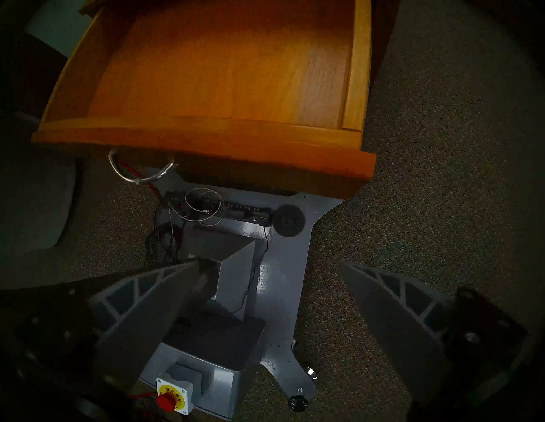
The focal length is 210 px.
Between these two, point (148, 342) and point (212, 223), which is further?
point (212, 223)

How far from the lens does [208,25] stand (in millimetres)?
271

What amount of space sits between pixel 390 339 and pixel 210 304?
0.57 m

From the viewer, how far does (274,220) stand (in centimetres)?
62.9

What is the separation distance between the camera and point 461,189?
0.61m

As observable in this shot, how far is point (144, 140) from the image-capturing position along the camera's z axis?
17.0cm

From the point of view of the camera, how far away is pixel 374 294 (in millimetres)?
78

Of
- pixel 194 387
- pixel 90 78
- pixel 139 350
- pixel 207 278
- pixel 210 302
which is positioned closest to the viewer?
pixel 139 350

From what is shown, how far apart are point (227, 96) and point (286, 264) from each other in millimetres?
491

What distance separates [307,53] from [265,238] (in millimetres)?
491

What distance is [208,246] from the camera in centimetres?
58.8

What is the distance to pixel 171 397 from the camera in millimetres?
329

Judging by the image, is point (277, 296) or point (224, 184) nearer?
point (277, 296)

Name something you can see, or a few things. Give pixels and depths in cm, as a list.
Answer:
- silver handle (136, 180): 21.5 cm

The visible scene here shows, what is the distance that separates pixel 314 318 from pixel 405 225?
44.1cm

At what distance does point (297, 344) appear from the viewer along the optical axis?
683 millimetres

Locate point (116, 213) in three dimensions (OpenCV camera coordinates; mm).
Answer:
(-709, 17, 894)

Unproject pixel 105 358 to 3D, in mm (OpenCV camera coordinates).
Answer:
(-47, 43, 48)
